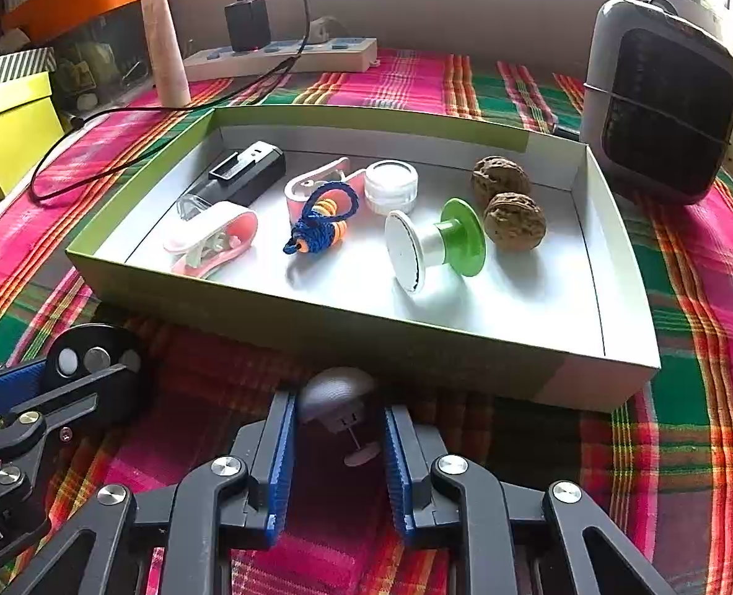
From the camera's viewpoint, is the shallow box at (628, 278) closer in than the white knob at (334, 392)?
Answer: nope
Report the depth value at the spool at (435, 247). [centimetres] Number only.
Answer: 14.3
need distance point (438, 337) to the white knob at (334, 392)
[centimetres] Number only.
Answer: 3.3
